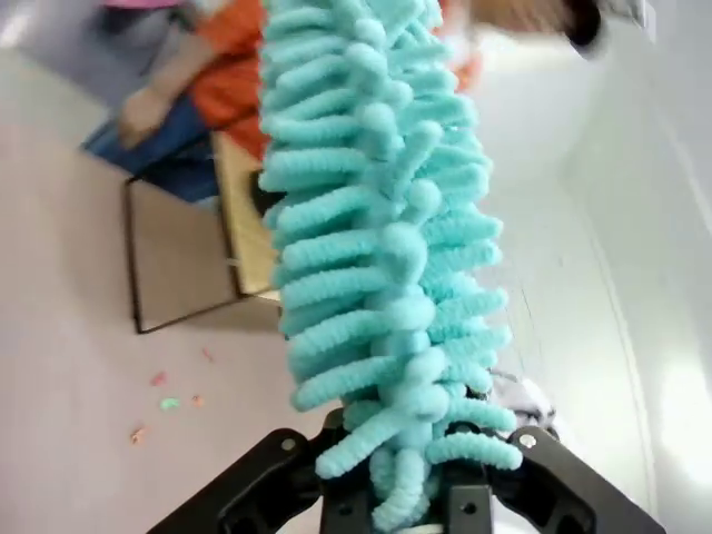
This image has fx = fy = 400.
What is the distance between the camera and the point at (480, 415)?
0.1 meters
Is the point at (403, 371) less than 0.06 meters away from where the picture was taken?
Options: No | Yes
No
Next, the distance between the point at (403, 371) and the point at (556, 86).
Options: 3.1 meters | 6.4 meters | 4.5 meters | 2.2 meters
3.1 meters
